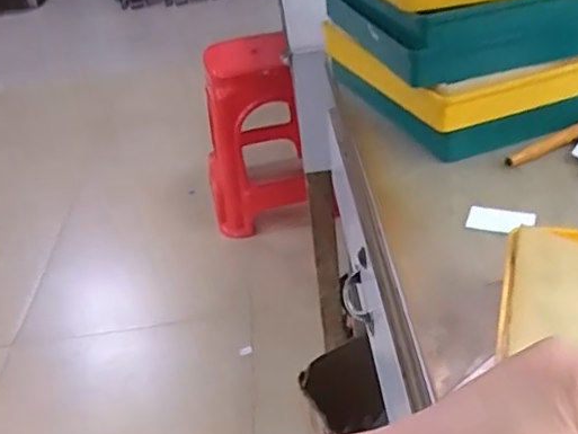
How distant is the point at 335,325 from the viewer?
3.488 ft

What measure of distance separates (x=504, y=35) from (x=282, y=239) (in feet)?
4.161

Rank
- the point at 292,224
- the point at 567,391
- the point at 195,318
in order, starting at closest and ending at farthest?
the point at 567,391 < the point at 195,318 < the point at 292,224

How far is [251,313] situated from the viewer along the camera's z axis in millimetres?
1659

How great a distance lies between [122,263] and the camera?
170.3cm

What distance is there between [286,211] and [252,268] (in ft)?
0.696

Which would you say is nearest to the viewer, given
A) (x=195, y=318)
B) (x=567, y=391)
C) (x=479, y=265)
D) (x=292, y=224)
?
(x=567, y=391)

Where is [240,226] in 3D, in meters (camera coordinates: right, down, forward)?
(-0.141, 0.026, 1.861)

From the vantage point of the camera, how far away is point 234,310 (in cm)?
165.8

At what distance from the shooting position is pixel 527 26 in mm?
566

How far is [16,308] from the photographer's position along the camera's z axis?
1679 mm

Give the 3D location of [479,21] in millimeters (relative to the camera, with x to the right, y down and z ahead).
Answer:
(162, -166, 542)

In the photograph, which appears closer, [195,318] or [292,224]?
[195,318]

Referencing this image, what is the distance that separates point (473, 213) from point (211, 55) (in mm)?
1389

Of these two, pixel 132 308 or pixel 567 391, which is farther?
pixel 132 308

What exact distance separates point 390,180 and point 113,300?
3.955 feet

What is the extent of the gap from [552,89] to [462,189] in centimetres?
13.7

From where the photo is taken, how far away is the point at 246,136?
79.25 inches

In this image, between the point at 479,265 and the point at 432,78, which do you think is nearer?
the point at 479,265

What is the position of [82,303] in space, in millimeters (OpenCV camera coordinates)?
(-521, 219, 1619)

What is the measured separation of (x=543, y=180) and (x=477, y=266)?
13.8 centimetres

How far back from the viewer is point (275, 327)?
65.20 inches

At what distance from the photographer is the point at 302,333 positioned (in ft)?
5.456
